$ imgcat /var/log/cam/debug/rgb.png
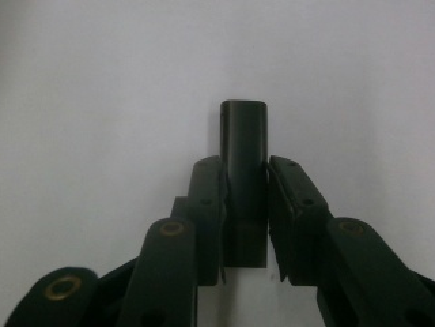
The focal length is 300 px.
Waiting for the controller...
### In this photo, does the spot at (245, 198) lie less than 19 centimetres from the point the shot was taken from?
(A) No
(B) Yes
B

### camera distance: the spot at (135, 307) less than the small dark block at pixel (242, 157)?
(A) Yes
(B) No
A

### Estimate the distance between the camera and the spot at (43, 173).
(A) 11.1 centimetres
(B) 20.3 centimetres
A

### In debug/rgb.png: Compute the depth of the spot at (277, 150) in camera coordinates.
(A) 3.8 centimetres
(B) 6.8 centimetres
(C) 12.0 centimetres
C

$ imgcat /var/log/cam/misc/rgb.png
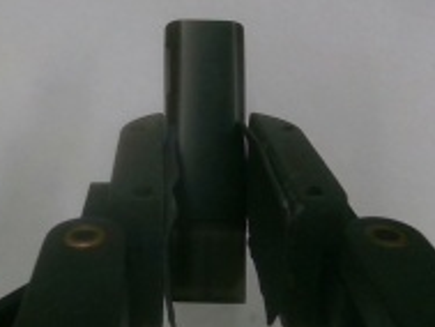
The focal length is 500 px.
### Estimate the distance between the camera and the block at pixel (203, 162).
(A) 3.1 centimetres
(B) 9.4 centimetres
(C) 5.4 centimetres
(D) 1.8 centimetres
B

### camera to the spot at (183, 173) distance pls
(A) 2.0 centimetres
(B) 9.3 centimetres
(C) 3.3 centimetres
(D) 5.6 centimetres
B

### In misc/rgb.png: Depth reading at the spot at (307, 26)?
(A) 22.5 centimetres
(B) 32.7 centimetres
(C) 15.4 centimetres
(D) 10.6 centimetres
A

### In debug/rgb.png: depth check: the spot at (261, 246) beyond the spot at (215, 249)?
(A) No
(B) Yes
B

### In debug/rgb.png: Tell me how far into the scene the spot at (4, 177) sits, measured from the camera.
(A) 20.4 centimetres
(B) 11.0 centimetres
B

